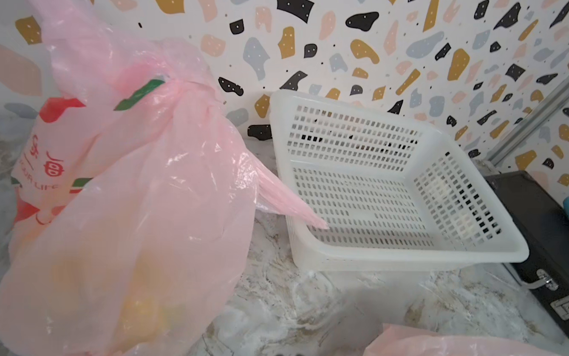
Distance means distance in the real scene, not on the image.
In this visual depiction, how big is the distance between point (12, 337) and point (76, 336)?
3.1 cm

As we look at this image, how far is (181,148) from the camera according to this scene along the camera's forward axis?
17.6 centimetres

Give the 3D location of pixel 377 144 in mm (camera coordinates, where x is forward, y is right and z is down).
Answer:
(513, 167, -53)

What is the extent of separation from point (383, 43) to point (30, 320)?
51.1 centimetres

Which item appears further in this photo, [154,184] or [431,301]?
[431,301]

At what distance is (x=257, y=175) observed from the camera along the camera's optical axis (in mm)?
216

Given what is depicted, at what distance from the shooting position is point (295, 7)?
39.9 cm

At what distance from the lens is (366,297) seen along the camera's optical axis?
366mm

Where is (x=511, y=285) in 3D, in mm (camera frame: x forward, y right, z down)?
(474, 398, 177)

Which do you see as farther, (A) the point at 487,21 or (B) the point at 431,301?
(A) the point at 487,21

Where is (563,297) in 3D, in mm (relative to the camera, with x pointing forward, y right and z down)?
(435, 453, 182)

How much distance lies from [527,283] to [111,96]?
64.4 centimetres

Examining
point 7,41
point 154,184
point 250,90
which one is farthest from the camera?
point 250,90

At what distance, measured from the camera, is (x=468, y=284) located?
441 mm

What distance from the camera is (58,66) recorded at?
180mm

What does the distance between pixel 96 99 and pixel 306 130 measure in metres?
0.322

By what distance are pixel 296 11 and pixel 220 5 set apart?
100 mm

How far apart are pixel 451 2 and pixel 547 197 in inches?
17.38

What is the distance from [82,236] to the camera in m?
0.164

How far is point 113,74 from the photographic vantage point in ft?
0.593

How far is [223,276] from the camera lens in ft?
0.700

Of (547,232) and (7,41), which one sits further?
(547,232)

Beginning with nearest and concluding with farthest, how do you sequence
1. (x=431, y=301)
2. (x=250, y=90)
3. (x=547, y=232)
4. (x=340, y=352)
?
(x=340, y=352)
(x=431, y=301)
(x=250, y=90)
(x=547, y=232)
